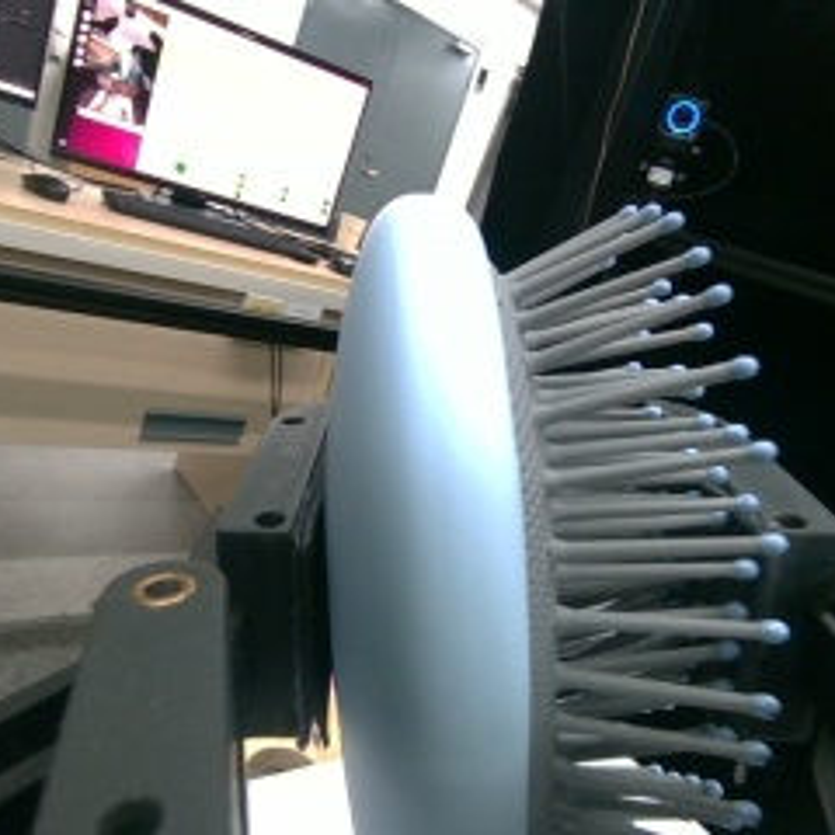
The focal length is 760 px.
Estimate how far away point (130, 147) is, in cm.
151.3
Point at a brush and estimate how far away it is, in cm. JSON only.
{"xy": [460, 534], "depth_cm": 6.9}
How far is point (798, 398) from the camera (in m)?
1.217
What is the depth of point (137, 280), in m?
1.256
